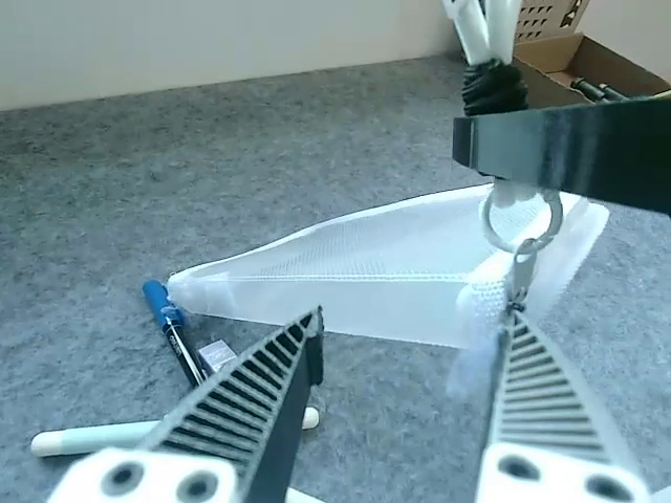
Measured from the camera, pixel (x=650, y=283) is 0.391 m away.
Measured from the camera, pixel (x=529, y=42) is 0.627 m away.
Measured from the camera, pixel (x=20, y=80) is 0.441 m away.
